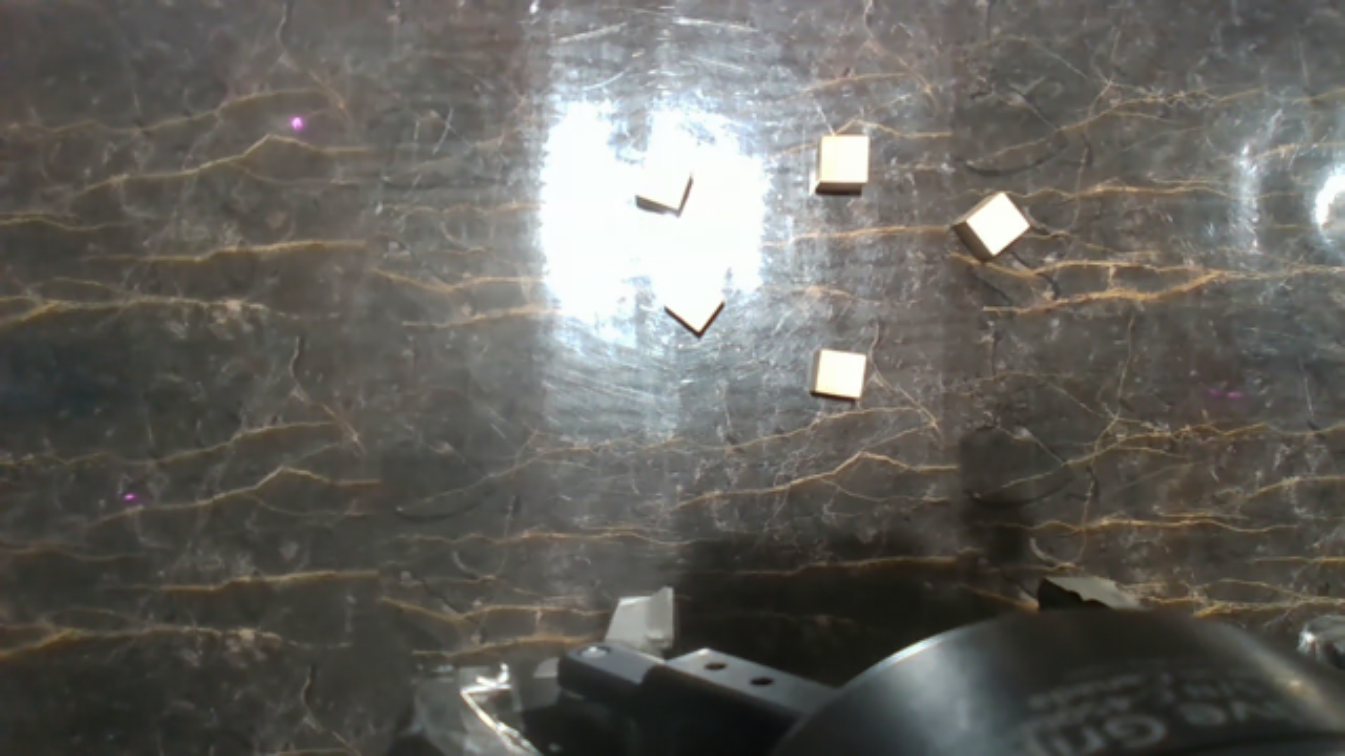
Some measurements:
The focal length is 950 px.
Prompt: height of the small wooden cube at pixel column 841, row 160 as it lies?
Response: 0.8 inches

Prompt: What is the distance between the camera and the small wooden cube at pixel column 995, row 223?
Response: 15.8 inches

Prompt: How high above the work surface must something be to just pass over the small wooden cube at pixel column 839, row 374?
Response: 0.7 inches

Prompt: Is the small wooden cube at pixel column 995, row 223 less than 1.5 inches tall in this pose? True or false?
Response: true

